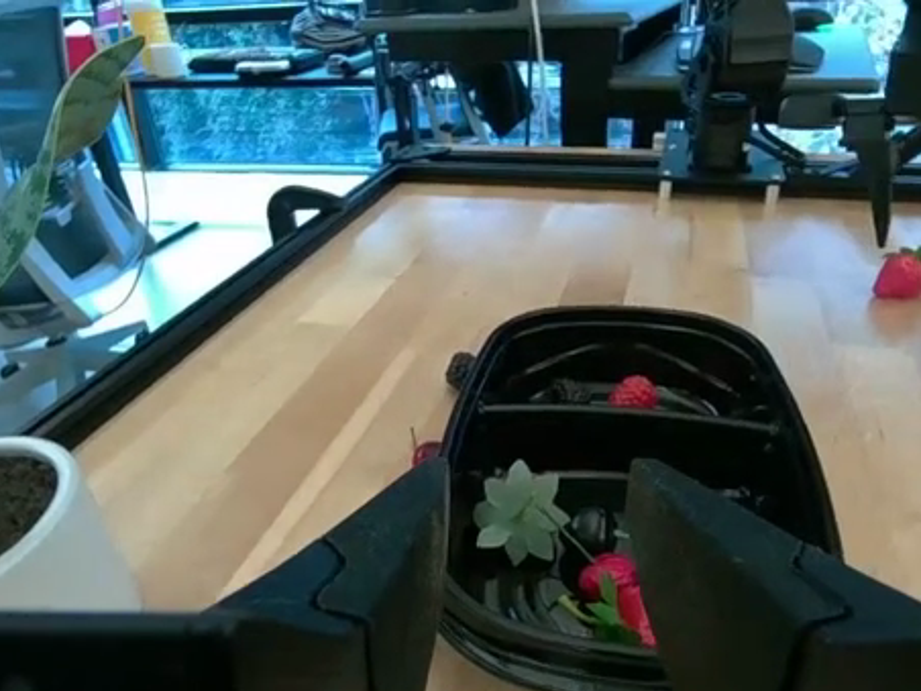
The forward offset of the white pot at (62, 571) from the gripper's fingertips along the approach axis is 9 cm.
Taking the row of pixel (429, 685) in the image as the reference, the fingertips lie above it.
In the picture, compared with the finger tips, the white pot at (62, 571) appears lower.
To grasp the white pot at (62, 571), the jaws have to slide left.
